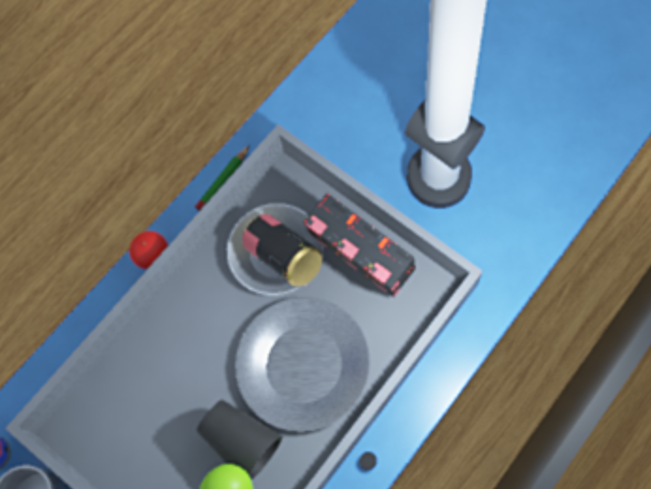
Query: What's the depth to the plate @ (301, 363) in m?
Result: Roughly 1.51 m.
Query: what is distance of the can @ (283, 249) to the camera
(Unit: m)
Result: It's 1.47 m away.
Query: How far off is the cup @ (238, 439) from whoever took this picture in m?
Result: Maybe 1.41 m.
Query: what depth is the box @ (360, 245) at
(Unit: m)
Result: Maybe 1.45 m.
Query: What depth does the camera see point (309, 96) at in m?
Result: 1.66 m, roughly.
Query: Under 0.6 m from the camera, point (189, 441)?
Result: Nope.
Query: Give me the range from the camera to point (294, 284). (Unit: m)
Result: 1.48 m or so.
